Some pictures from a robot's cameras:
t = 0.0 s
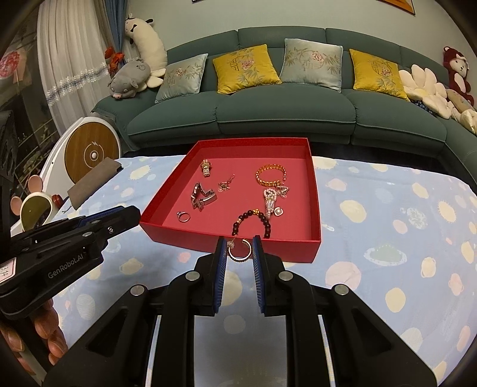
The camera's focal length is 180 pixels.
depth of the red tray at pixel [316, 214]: 20.9 centimeters
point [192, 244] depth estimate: 23.4 centimeters
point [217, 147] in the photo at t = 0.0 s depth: 39.7 centimeters
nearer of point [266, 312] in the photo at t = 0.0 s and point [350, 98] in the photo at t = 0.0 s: point [266, 312] in the photo at t = 0.0 s
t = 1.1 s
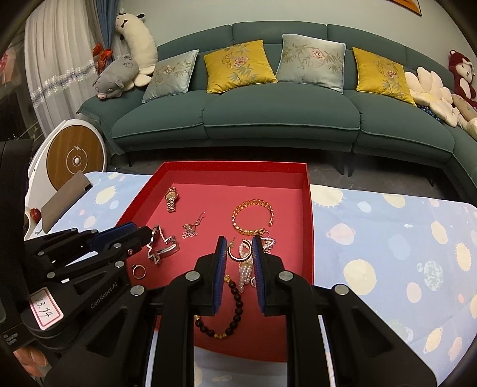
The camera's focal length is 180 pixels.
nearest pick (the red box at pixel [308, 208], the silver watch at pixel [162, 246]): the red box
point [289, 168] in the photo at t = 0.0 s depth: 35.2 centimeters
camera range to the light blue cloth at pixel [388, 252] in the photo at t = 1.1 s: 17.2 centimeters
